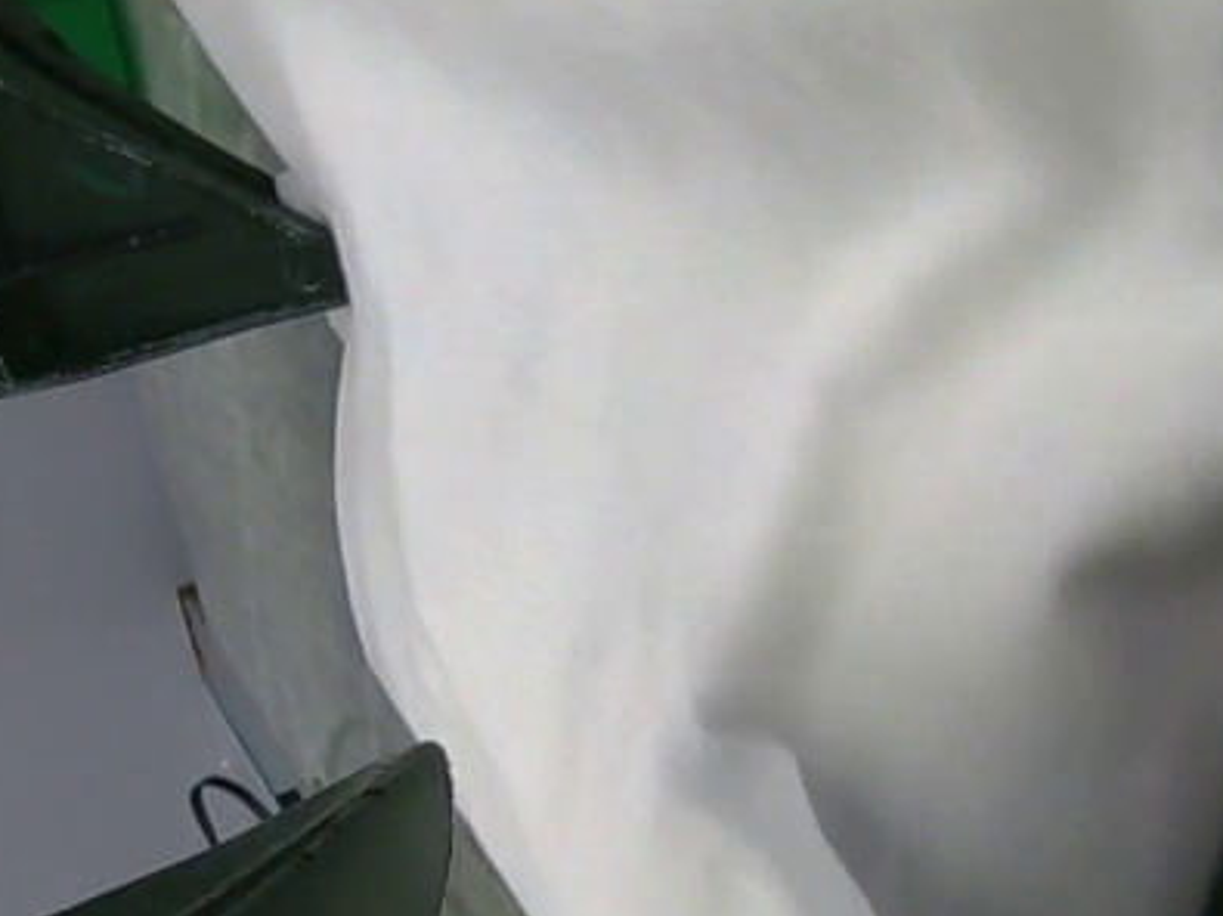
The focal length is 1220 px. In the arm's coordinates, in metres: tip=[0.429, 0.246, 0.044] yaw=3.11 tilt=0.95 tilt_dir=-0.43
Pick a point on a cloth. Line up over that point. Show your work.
Cloth: pixel (979, 348)
Spot straight below the gripper: (771, 760)
Gap right in the image ~ 0.025 m
Gap up in the image ~ 0.059 m
Image right, in the arm's axes = (cos(yaw), sin(yaw)) = (cos(3.11), sin(3.11)) = (-1.000, 0.032)
Image up, in the arm's axes = (-sin(yaw), cos(yaw)) = (-0.032, -1.000)
Move = gap right * image right + gap up * image up = 0.025 * (-1.000, 0.032) + 0.059 * (-0.032, -1.000) = (-0.027, -0.058) m
Goal = tip + move = (0.429, 0.246) + (-0.027, -0.058) = (0.402, 0.188) m
Length of the move = sqrt((-0.027)**2 + (-0.058)**2) = 0.064 m
Already lined up (within 0.02 m)? 0.064 >= 0.02, so no
